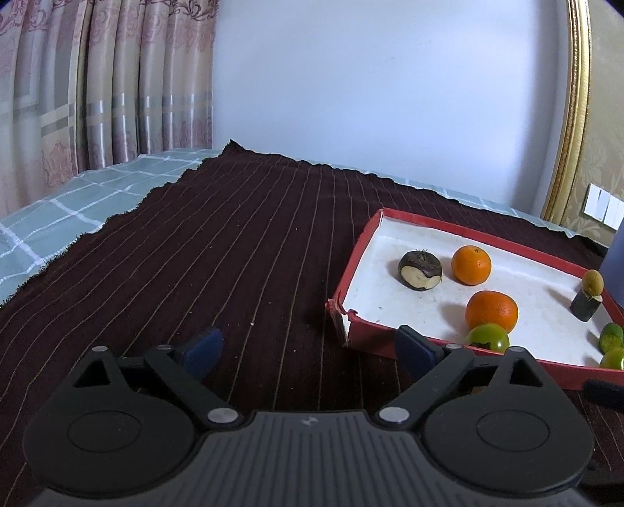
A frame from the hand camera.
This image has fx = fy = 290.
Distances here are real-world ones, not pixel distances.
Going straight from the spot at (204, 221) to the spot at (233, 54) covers 36.2 inches.
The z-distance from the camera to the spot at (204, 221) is 12.9 inches.
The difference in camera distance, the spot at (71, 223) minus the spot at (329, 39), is -17.1 inches.
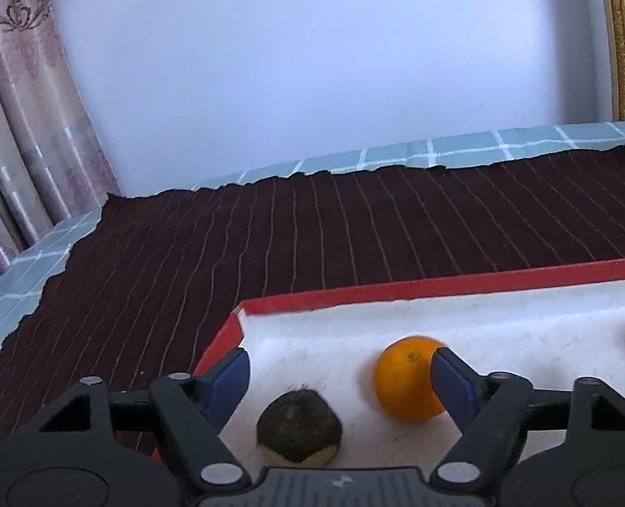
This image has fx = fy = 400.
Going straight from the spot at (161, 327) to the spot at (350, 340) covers 6.4 inches.
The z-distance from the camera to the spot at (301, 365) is 9.2 inches.
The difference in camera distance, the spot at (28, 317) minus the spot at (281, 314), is 5.9 inches.
